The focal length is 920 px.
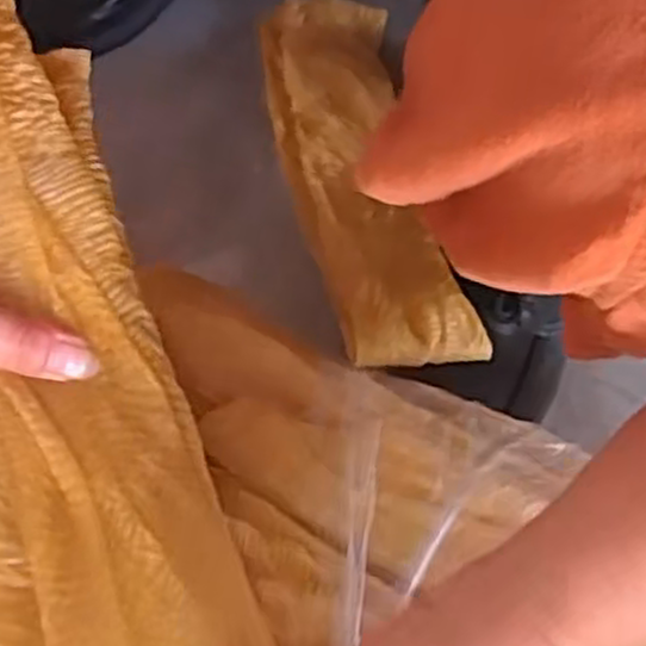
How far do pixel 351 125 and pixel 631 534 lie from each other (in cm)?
37.8

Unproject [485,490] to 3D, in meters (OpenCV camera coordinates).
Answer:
(0.071, 0.070, 0.407)

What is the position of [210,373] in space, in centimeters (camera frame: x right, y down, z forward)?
(-5.2, 2.2, 43.8)

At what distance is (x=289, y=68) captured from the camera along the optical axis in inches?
24.52

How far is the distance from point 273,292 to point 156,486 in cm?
28.4

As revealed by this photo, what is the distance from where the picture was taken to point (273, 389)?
0.436m

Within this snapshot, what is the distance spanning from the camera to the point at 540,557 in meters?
0.291

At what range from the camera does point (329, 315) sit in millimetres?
621

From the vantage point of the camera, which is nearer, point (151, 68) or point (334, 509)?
point (334, 509)

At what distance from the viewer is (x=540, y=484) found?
43.0 centimetres

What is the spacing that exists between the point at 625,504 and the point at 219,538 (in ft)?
0.502

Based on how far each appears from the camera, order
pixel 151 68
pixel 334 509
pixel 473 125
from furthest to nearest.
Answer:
pixel 151 68 → pixel 334 509 → pixel 473 125

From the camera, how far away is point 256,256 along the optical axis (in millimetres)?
641

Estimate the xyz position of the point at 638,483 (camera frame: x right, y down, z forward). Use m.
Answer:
(0.093, 0.046, 0.276)

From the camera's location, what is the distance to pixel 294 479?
40.0cm

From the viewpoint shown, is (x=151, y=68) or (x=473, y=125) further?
(x=151, y=68)

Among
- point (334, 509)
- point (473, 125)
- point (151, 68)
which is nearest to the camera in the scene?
point (473, 125)

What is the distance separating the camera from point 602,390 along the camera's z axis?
1.857ft

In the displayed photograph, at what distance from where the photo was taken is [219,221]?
654mm

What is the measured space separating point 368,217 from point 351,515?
0.730 ft

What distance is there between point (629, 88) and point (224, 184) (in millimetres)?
521

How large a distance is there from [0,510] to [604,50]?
0.926 ft
